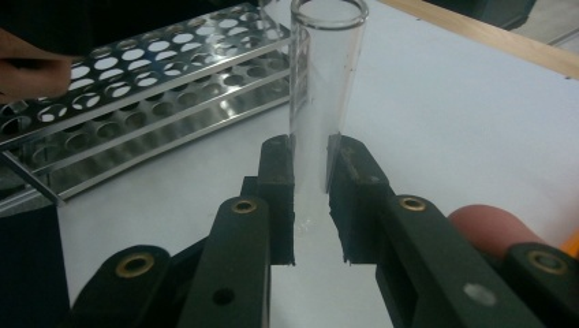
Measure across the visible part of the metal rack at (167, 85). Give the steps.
Actual size ~ 11.2 cm
Edges: (110, 45), (159, 153)
Size in the image = sqrt((159 - 110)**2 + (153 - 45)**2) = 119 px
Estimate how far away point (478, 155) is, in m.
0.255
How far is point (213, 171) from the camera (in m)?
0.261
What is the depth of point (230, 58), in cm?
24.8
